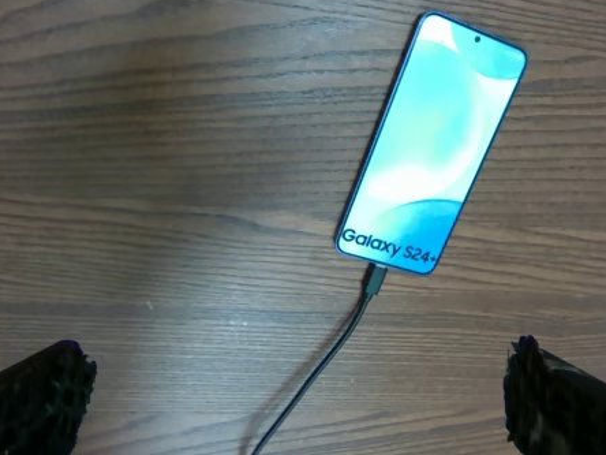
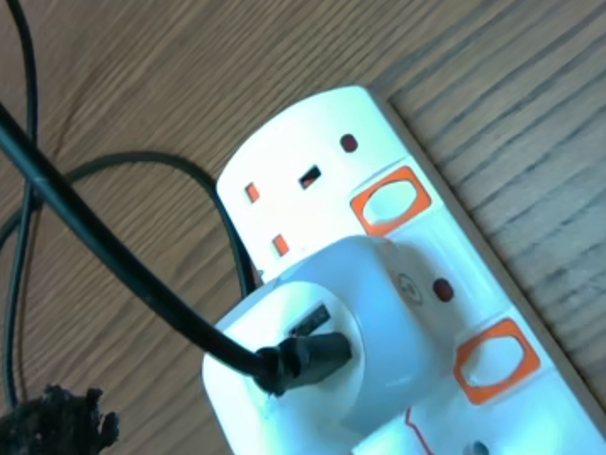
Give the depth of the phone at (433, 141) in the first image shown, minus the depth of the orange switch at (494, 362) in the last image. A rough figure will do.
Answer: 14 centimetres.
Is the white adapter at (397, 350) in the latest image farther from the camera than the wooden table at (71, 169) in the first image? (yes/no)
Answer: No.
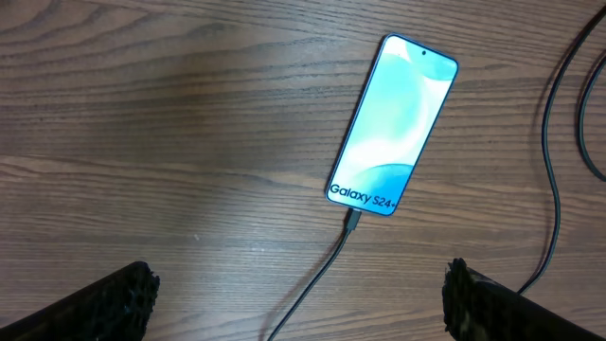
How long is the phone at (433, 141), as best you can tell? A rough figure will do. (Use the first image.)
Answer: Approx. 16 centimetres.
